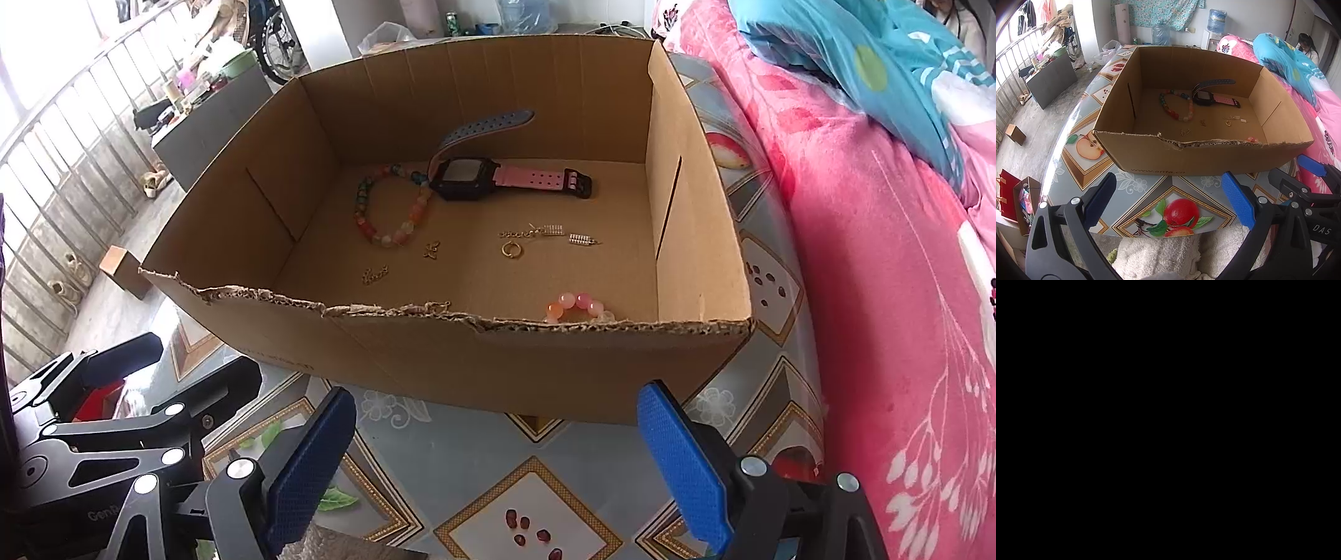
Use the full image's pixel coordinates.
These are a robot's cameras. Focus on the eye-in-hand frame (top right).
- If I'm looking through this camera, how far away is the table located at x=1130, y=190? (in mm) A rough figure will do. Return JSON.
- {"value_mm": 183}
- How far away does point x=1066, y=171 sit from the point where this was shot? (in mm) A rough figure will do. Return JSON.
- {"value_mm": 182}
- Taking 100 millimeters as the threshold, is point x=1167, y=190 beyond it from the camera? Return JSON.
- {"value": true}
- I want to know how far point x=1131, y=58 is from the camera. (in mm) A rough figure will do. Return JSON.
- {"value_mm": 192}
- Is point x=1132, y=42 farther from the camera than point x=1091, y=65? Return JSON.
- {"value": true}
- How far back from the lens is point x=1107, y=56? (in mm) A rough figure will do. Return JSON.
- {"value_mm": 1247}
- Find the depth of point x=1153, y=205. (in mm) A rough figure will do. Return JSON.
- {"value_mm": 172}
